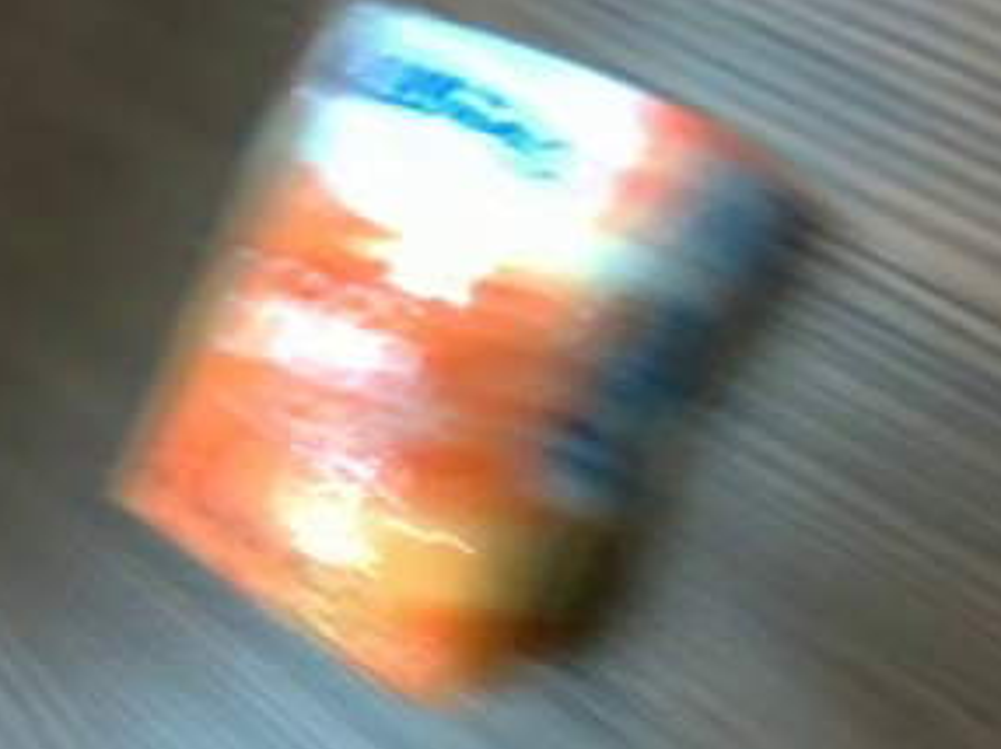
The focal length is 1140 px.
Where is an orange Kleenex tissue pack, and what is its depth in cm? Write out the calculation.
Pixel: (502, 239)
Edges: (288, 614), (587, 67)
Apparent span = √((587 − 288)² + (614 − 67)²) = 623 px
Actual span ≈ 6.9 cm
Depth = focal length × actual span ÷ apparent span = 1140 × 6.9 ÷ 623 = 12.6 cm
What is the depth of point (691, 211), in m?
0.12
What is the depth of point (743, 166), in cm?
14.1
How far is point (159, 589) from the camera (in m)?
0.18
